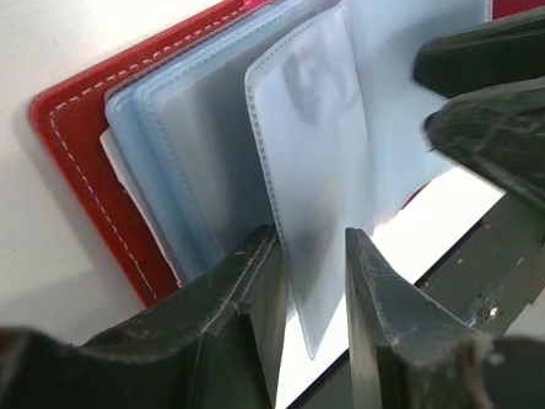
camera to pixel (x=15, y=268) distance pls -> 12.1cm.
Need depth of pixel (x=440, y=237) from the camera. -> 26.3cm.
how far away is pixel (x=527, y=156) from pixel (x=260, y=28) -> 7.2cm.
Please tell me whether pixel (x=260, y=28) or pixel (x=329, y=286) is farther from the camera. -> Pixel (x=329, y=286).
What's the camera's distance to pixel (x=233, y=130)? -> 13.2cm.
Check which of pixel (x=527, y=156) and pixel (x=309, y=209) is farther from the camera. -> Pixel (x=309, y=209).
